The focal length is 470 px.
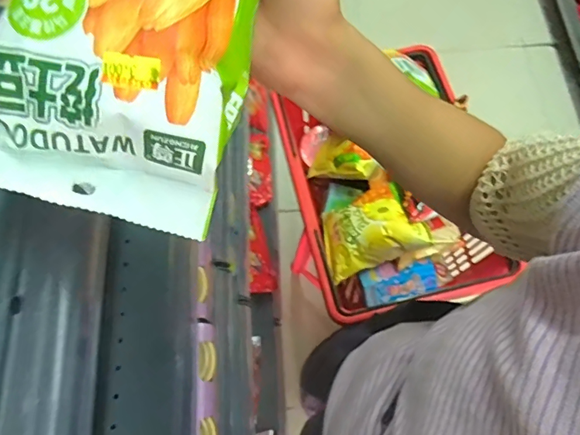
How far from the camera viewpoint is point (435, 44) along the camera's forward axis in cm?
191.1

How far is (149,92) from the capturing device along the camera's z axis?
0.600ft

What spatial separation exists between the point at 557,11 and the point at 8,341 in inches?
72.78

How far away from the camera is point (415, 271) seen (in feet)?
2.68

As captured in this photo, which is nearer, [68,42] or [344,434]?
[68,42]

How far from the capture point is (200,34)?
192 millimetres

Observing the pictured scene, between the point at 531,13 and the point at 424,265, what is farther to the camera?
the point at 531,13

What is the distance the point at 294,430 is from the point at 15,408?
1066mm

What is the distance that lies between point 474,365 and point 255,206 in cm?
106.9

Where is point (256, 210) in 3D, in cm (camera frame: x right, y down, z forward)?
(-9.5, -2.1, 131.6)

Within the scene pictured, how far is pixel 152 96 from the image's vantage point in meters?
0.18

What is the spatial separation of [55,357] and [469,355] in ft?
0.76

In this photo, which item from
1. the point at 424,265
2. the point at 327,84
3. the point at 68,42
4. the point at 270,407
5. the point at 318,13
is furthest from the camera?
the point at 270,407

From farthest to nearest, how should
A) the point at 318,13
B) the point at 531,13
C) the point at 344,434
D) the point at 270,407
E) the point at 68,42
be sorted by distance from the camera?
1. the point at 531,13
2. the point at 270,407
3. the point at 344,434
4. the point at 318,13
5. the point at 68,42

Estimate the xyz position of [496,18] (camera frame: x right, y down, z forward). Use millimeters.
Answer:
(759, -731, 1717)

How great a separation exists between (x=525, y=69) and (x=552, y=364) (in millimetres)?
1753

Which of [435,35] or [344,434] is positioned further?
[435,35]

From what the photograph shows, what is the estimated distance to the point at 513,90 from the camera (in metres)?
1.78

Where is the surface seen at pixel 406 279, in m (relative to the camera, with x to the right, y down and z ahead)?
(0.203, 0.109, 0.817)

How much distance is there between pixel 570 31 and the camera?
4.996 ft

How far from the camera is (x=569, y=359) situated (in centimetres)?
21.4

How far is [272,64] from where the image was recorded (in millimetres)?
278

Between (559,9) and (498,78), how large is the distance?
29.5 centimetres
